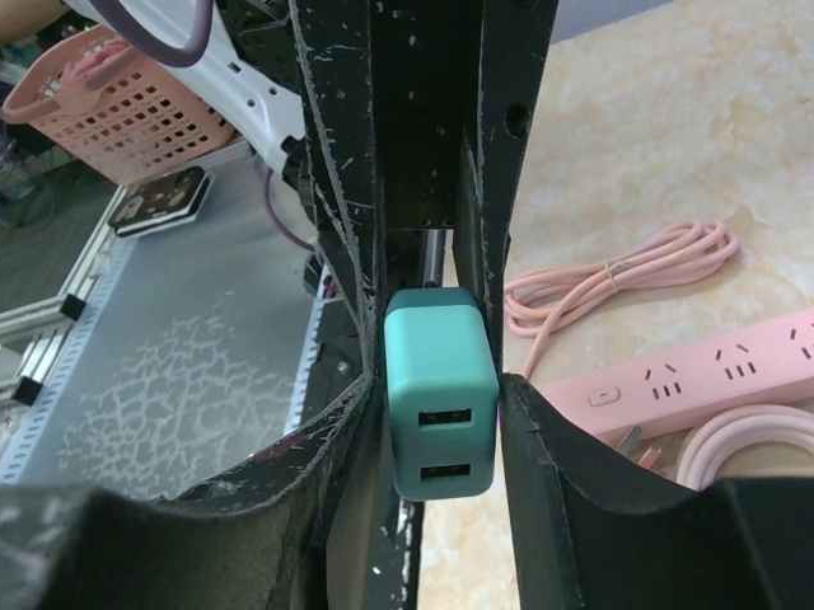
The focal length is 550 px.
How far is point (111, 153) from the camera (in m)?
0.804
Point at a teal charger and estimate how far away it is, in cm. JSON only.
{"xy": [438, 356], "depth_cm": 13.0}
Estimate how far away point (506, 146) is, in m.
0.159
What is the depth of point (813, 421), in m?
0.288
